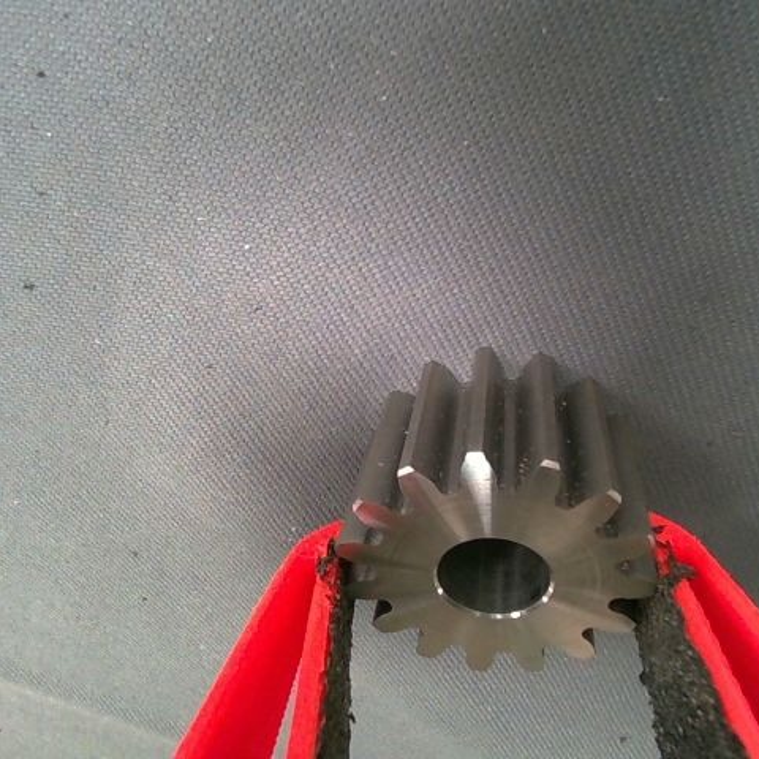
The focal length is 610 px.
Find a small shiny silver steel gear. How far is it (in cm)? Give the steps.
Pixel: (497, 533)
Edges: (336, 549), (638, 479)
Apparent span = sqrt((638 - 336)^2 + (549 - 479)^2) = 310 px
Actual span ≈ 4.0 cm
Distance from the camera = focal length * actual span / apparent span = 610 * 4.0 / 310 = 7.9 cm
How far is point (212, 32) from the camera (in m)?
0.068
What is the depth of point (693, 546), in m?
0.078
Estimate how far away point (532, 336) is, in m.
0.084
